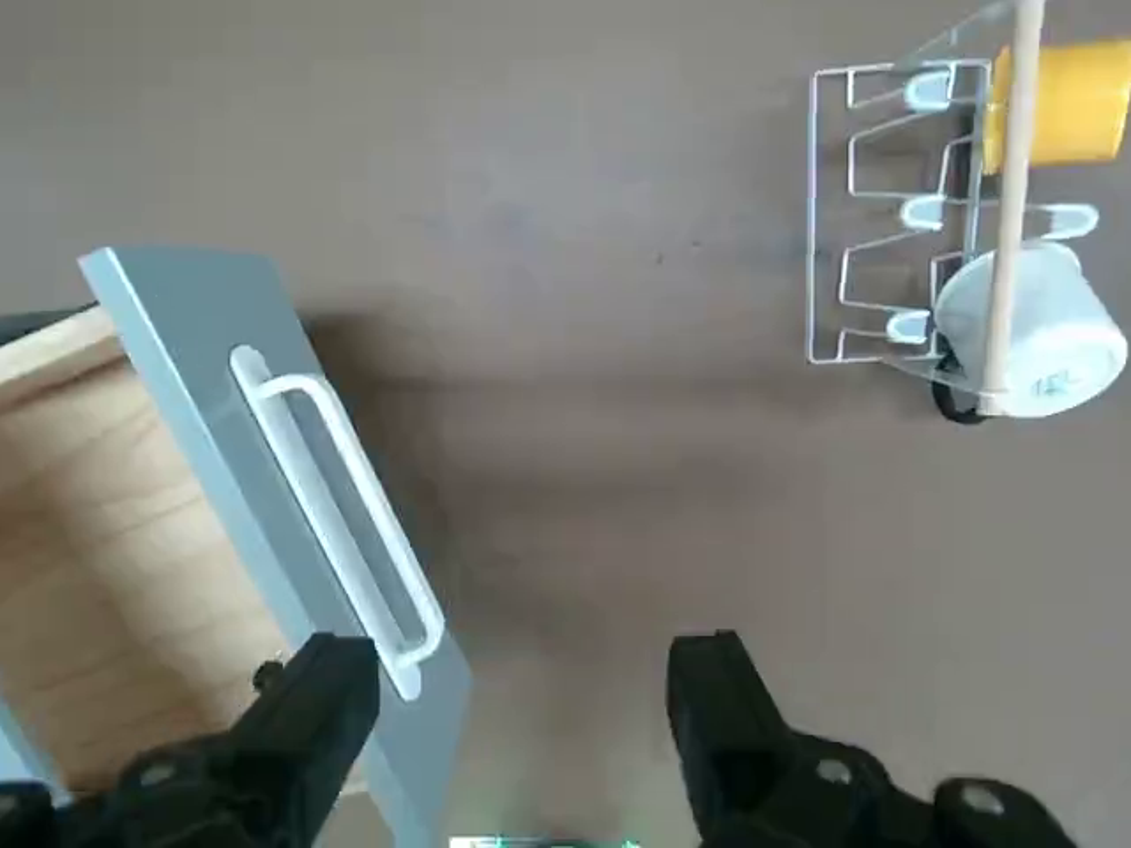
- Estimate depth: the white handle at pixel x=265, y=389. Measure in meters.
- 0.333 meters
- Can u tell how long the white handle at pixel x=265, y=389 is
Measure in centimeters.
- 16.6 centimeters
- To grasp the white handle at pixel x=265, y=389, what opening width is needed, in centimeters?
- 3.9 centimeters
